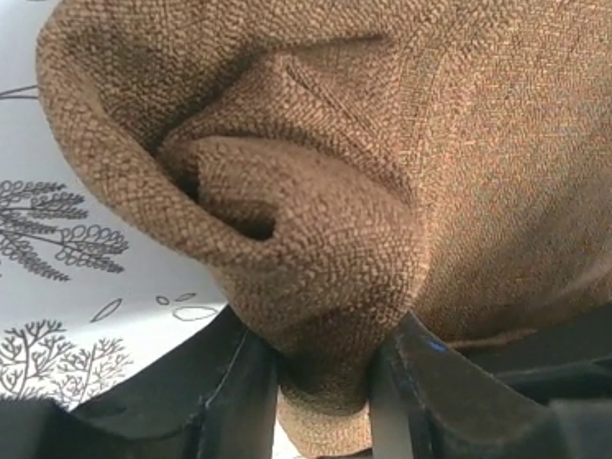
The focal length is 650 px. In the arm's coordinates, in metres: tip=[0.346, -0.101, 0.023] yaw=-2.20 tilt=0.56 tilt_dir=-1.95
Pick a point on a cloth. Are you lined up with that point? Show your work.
Cloth: pixel (425, 74)
Where the gripper would land: (303, 267)
Error right in the image ≈ 0.029 m
Error up in the image ≈ 0.045 m
Image right, in the arm's axes = (cos(yaw), sin(yaw)) = (cos(-2.20), sin(-2.20)) = (-0.589, -0.808)
Image up, in the arm's axes = (-sin(yaw), cos(yaw)) = (0.808, -0.589)
Move = error right × image right + error up × image up = 0.029 × (-0.589, -0.808) + 0.045 × (0.808, -0.589) = (0.019, -0.050) m
Goal = tip + move = (0.346, -0.101) + (0.019, -0.050) = (0.365, -0.151) m
Length of the move = √(0.019² + (-0.050)²) = 0.053 m
Lined up (within 0.02 m)? 0.053 ≥ 0.02, so no
